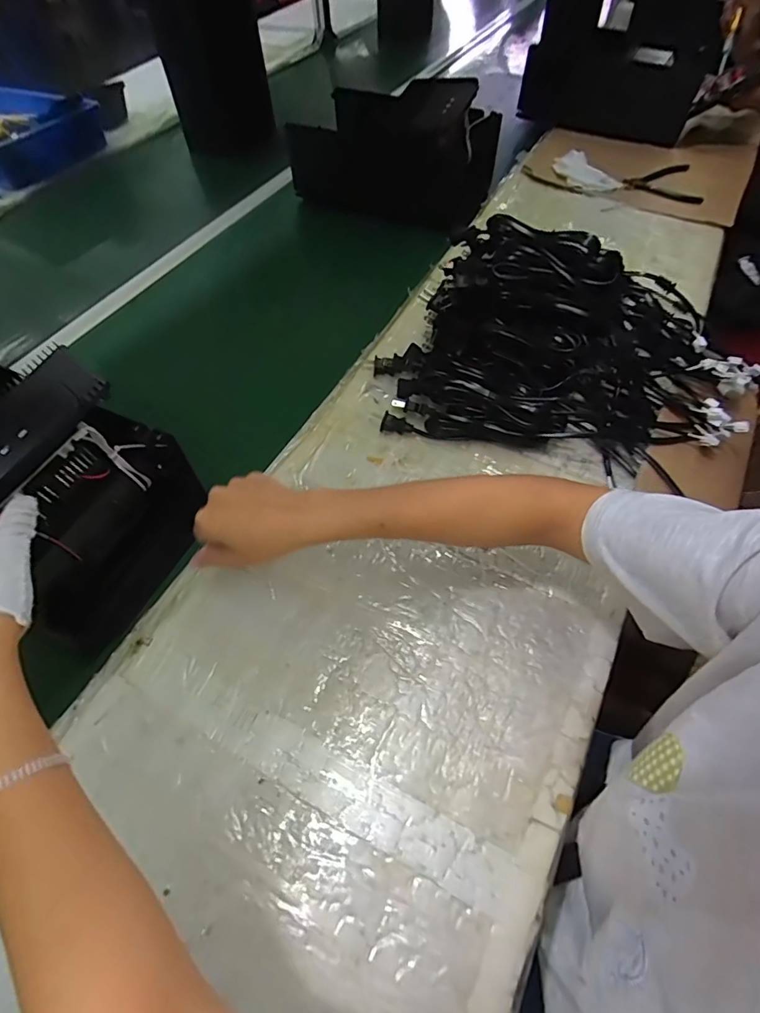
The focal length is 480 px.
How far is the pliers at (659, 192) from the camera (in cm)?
96.0
